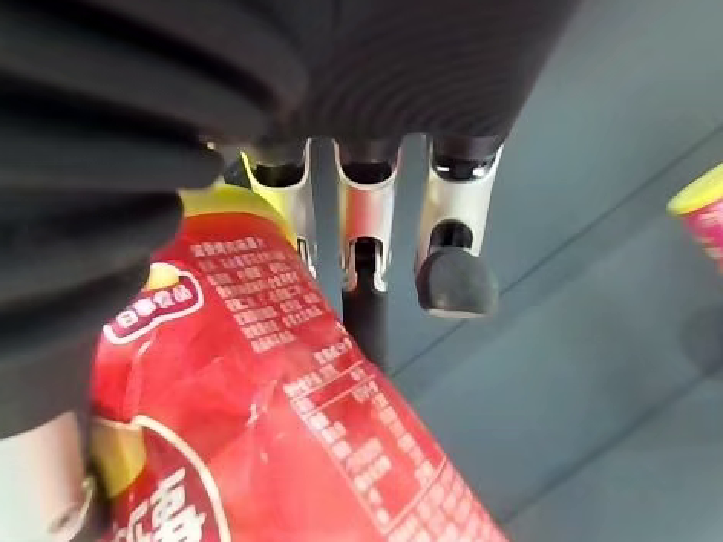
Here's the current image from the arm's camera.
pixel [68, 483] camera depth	7.2 cm.
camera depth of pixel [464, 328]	50.9 cm.
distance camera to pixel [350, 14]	5.2 cm.
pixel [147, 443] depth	8.5 cm.
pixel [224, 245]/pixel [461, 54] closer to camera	Pixel [461, 54].
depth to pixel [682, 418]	48.3 cm.
